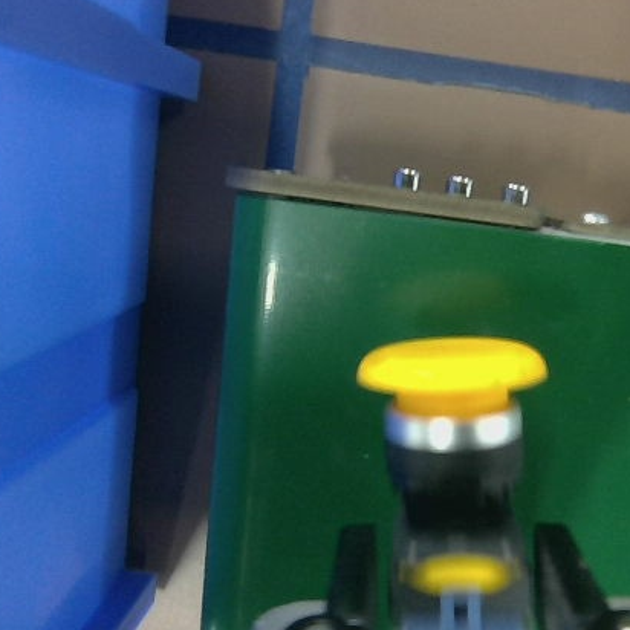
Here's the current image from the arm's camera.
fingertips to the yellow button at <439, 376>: 0.04 meters
